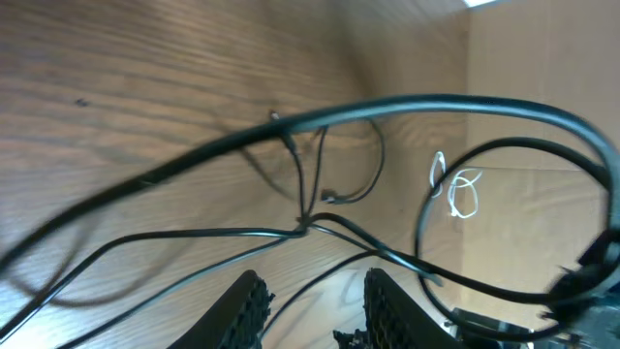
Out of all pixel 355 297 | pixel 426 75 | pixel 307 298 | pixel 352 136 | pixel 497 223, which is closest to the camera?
pixel 307 298

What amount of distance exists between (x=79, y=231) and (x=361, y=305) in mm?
398

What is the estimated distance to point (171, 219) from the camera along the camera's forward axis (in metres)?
0.251

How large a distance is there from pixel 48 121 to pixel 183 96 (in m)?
0.090

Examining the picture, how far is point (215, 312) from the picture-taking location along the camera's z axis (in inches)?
2.64

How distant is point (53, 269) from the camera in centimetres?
19.6

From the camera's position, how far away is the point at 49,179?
0.191 m

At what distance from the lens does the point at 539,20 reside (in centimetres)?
71.2

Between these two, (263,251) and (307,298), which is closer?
(263,251)

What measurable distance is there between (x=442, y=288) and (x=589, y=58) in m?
0.599

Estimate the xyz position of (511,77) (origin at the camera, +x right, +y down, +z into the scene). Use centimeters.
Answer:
(48.5, -23.7, 75.6)

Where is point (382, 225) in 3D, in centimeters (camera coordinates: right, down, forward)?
(11.5, 8.3, 51.7)

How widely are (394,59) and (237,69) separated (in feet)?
1.044

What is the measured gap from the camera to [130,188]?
0.742 feet

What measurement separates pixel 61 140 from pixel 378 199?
16.04 inches

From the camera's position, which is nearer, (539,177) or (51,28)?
(51,28)

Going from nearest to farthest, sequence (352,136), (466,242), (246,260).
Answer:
(246,260)
(352,136)
(466,242)

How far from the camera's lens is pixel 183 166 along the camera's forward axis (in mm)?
256

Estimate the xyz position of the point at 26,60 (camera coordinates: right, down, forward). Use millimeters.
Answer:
(-165, -66, 180)

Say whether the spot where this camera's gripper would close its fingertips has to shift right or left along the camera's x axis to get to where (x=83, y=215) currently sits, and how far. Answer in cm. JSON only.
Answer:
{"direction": "left", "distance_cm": 15.0}

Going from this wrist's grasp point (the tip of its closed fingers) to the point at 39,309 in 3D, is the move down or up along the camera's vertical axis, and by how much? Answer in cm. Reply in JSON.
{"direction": "down", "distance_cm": 4.9}

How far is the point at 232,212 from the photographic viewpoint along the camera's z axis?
29.5 centimetres

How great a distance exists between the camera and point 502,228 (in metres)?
0.797

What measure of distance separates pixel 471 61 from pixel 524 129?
0.218m

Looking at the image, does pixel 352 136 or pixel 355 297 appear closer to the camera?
pixel 352 136

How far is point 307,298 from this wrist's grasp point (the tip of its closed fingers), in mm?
312

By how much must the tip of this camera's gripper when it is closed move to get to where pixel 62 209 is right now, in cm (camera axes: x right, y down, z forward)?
(-15.7, -1.2, 10.2)
